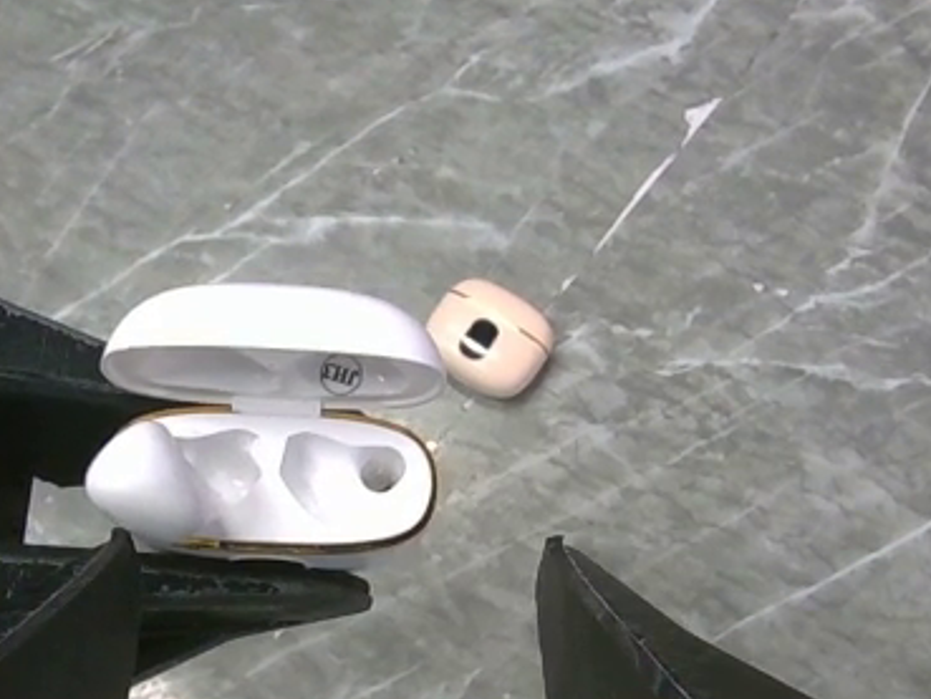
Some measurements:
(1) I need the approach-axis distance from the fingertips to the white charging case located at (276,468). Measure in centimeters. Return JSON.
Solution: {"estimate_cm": 1.6}
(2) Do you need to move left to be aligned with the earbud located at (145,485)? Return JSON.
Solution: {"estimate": true}
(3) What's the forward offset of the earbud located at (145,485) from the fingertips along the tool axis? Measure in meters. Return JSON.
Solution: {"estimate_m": 0.012}
